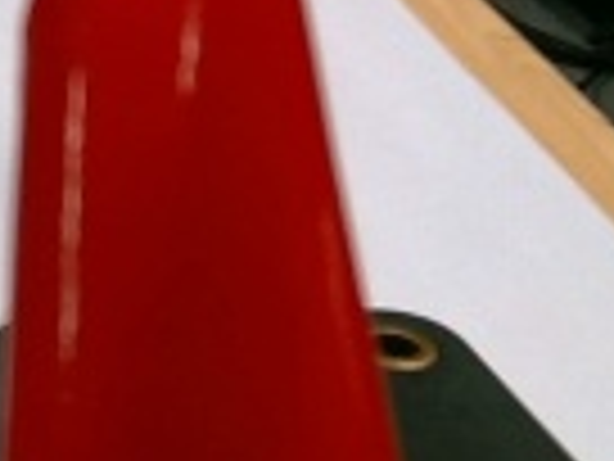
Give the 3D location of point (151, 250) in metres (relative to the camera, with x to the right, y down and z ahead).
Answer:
(-0.009, 0.001, 0.058)

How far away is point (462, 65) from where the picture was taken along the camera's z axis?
1.948 feet

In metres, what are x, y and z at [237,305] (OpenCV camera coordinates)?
(-0.004, 0.004, 0.059)

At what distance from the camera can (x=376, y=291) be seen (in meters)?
0.45

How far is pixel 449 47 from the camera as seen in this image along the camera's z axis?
1.980 feet

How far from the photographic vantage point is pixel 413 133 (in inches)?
20.75

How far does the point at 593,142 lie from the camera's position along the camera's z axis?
0.58 metres

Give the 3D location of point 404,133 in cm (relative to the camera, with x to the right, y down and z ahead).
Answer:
(4.7, -5.1, 52.5)

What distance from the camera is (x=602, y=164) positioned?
56.9 centimetres

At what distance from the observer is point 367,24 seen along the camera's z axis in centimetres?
58.0

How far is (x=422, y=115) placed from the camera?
0.54 m

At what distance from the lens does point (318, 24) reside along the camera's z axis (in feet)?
1.87
